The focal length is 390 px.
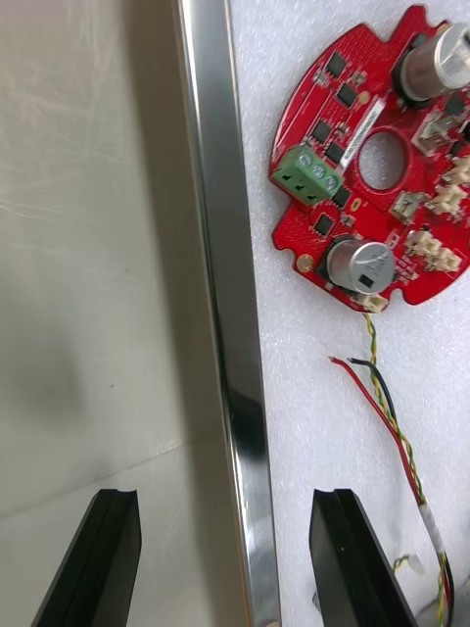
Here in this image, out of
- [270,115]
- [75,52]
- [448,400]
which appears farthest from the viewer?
[448,400]

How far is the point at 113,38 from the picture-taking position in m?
0.10

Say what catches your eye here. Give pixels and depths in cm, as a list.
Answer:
- tray [217, 197]: 10.3 cm
- round red circuit board [377, 167]: 14.5 cm
- table [88, 294]: 11.5 cm

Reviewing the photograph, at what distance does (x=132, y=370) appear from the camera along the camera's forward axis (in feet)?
0.42

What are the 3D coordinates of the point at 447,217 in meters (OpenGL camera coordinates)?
(0.086, 0.037, -0.149)

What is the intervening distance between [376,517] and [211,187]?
196mm

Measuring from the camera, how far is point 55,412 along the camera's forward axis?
0.12 meters

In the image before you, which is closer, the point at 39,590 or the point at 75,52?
the point at 75,52

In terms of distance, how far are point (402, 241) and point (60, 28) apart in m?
0.13

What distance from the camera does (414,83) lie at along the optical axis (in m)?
0.13

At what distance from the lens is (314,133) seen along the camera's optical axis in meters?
0.13

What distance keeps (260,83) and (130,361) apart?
96 millimetres

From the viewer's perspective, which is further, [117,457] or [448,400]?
[448,400]

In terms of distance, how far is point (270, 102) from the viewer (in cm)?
12.1

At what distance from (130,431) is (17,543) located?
0.05m

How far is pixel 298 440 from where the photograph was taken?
16.6 centimetres

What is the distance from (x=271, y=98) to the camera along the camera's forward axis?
0.12 meters

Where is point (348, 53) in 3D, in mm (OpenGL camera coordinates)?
(40, 85, -124)
